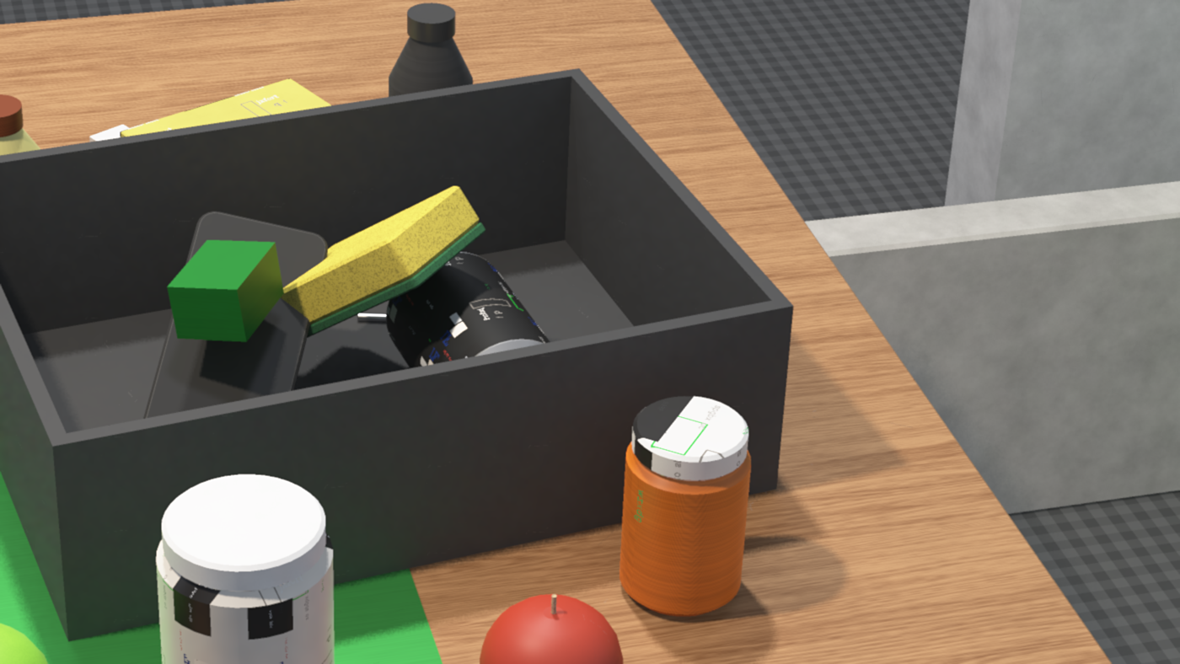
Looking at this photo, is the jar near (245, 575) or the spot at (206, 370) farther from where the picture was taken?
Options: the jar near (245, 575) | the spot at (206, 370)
the spot at (206, 370)
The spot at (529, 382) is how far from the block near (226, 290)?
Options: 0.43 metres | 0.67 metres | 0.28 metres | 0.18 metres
0.18 metres
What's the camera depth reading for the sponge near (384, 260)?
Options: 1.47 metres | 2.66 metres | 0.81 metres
1.47 metres
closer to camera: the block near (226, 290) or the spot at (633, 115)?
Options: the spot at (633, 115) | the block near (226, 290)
the block near (226, 290)
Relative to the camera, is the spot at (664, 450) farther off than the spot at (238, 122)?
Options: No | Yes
No
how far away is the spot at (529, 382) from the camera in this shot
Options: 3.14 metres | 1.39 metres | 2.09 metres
1.39 metres
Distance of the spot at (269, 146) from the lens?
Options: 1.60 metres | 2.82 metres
1.60 metres
